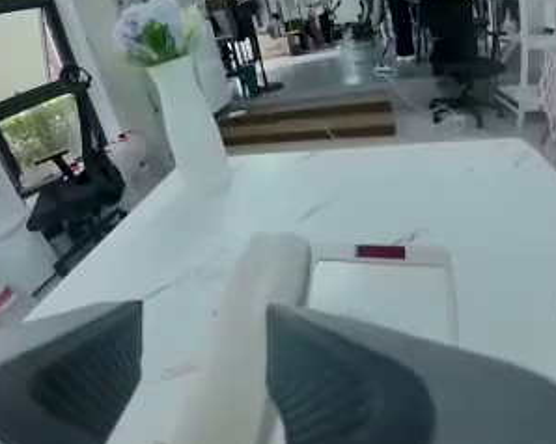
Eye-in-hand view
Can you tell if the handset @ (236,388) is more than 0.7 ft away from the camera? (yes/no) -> no
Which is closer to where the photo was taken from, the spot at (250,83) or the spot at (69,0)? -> the spot at (69,0)
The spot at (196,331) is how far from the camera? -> 0.9 ft
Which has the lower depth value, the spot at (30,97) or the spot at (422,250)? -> the spot at (422,250)
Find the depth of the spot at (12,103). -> 4.6 ft
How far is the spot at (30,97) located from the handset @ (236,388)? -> 8.5 ft
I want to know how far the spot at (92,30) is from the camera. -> 5.3 ft
